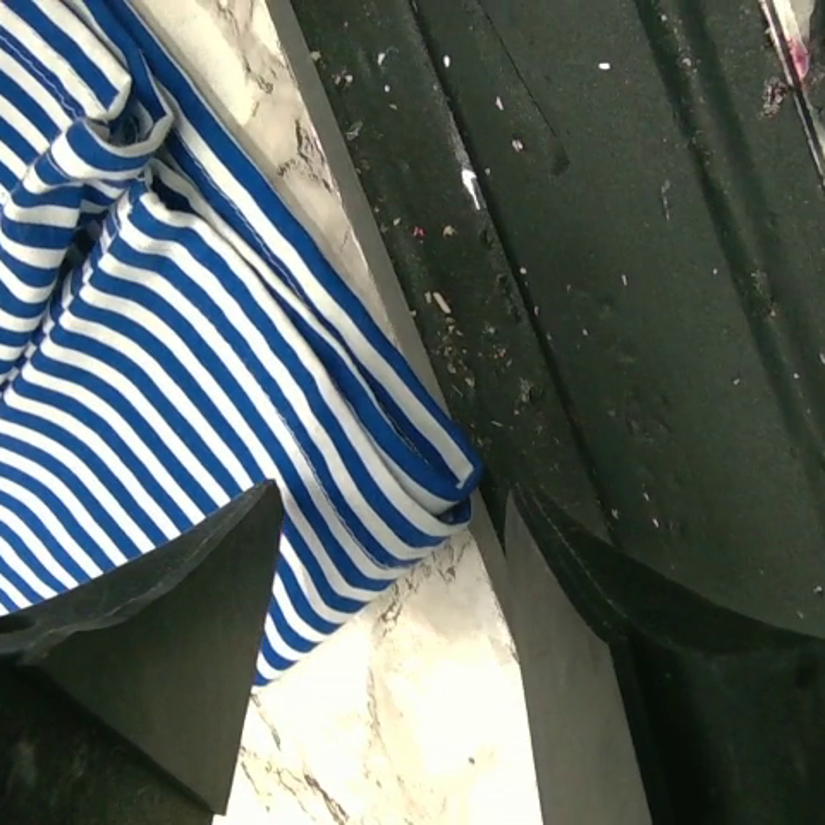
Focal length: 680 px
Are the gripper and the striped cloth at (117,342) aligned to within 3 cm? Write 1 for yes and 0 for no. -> 0
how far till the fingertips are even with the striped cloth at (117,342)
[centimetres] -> 3.4 cm or so.
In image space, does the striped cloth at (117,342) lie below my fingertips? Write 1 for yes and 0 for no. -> 0.
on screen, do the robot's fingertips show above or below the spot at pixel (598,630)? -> In the photo, the robot's fingertips are above the spot at pixel (598,630).
